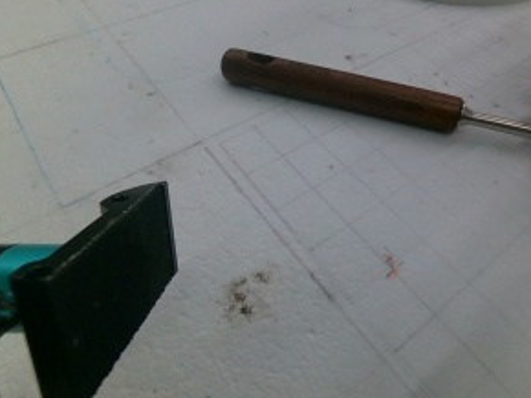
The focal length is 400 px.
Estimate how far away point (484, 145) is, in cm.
19.8
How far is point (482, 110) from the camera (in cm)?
21.5
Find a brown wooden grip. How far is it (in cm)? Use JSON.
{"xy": [381, 99], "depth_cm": 19.9}
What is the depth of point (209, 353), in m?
0.130
